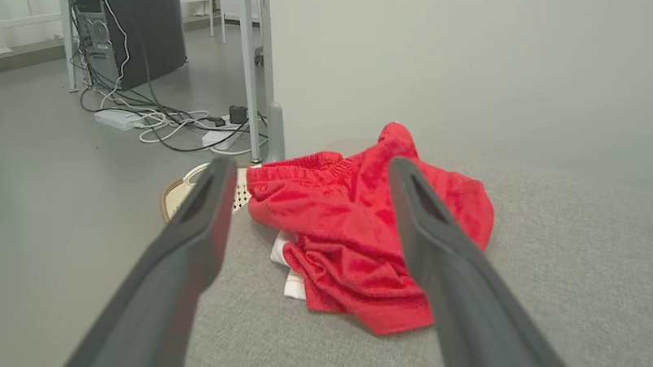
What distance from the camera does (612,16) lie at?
57.2 cm

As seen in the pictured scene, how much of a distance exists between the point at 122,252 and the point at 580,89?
40.24 inches

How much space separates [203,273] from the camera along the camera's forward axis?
0.268 feet

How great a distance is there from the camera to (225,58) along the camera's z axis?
2.256 m

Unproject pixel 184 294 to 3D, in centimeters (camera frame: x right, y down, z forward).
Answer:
(-2.5, 2.0, 7.4)

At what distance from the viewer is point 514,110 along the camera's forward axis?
71.4cm

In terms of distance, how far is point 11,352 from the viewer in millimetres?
762

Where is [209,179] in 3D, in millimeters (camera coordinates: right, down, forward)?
(-27, -1, 93)

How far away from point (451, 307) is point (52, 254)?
1144mm

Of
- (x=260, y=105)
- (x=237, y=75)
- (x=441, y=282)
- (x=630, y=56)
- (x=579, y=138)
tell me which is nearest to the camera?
(x=441, y=282)

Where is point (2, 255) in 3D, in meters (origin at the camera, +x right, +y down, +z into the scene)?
(-0.791, 0.177, 0.975)

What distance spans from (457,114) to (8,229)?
3.834 ft

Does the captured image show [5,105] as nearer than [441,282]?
No

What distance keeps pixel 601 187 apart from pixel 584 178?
23mm

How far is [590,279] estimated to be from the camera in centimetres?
29.2

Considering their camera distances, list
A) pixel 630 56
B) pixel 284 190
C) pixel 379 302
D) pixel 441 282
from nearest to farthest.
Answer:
pixel 441 282, pixel 379 302, pixel 284 190, pixel 630 56

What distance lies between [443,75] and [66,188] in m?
1.141

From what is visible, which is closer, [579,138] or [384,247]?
[384,247]

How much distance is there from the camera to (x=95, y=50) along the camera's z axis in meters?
1.725

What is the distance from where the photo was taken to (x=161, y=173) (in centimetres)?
125.1

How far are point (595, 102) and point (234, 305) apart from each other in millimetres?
654

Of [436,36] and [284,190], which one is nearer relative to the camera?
[284,190]

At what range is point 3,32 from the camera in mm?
2189
